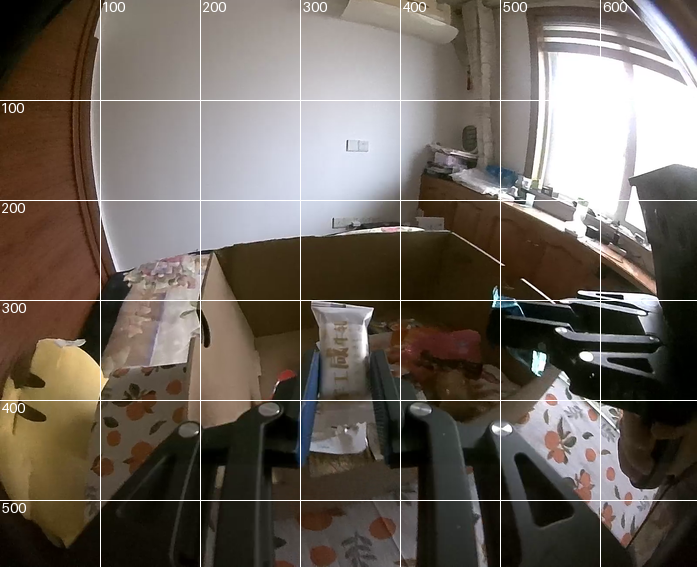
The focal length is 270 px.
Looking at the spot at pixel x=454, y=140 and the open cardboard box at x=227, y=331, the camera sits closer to the open cardboard box at x=227, y=331.
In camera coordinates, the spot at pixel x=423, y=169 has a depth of 2.00 m.
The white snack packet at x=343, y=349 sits 0.12 m from the camera.
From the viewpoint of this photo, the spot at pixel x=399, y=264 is 0.34 m away.
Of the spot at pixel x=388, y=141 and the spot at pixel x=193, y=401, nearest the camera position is the spot at pixel x=193, y=401.
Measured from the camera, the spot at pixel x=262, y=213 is 1.78 m away.
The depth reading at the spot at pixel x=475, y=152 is 1.79 m.
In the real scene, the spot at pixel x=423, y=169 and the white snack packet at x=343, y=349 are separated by 2.23 m, point to point.
